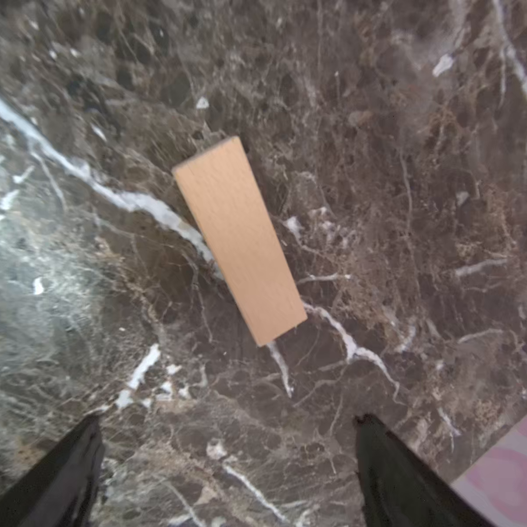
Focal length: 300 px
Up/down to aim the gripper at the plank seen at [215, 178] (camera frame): up
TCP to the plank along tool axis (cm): 6
